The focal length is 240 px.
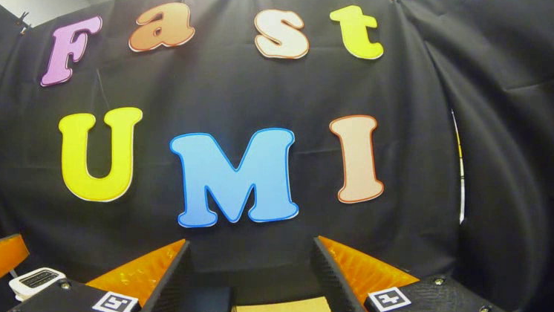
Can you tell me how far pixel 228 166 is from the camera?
0.615m

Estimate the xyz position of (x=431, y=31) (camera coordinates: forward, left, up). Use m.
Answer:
(0.653, -0.631, 0.525)

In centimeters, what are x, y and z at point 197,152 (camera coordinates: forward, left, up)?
(60.0, 20.8, 0.9)

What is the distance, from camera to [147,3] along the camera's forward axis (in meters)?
0.587

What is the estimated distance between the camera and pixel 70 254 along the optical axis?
0.481 metres

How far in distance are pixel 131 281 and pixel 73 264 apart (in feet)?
2.562

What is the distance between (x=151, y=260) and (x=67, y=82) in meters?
0.802

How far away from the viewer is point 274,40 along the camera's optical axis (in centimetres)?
67.3

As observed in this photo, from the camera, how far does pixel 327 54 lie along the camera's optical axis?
70.3cm

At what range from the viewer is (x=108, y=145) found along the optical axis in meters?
0.541

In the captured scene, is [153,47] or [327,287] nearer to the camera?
[327,287]

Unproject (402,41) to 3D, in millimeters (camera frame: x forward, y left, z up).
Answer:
(733, -514, 492)

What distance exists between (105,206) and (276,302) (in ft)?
1.996

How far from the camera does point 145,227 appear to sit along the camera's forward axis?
1.821 feet

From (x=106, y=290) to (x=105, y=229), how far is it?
0.643 metres

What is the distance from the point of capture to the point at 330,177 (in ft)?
2.190

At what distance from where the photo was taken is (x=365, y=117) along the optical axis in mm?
701

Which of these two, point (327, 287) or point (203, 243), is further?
point (203, 243)

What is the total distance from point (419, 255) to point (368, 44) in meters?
0.846

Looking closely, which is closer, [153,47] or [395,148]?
[153,47]

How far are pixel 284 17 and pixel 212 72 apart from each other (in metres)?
0.348
